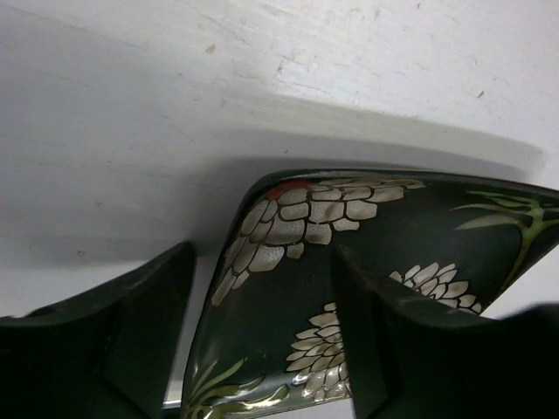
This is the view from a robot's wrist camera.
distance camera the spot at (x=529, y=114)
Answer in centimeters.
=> approx. 16 centimeters
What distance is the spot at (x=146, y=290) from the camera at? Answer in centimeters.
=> approx. 10 centimeters
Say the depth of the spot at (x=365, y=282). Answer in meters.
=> approx. 0.10 meters
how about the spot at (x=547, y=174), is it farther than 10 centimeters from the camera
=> yes
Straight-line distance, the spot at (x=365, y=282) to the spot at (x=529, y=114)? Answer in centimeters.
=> approx. 13 centimeters
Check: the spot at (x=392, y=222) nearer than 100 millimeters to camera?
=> no
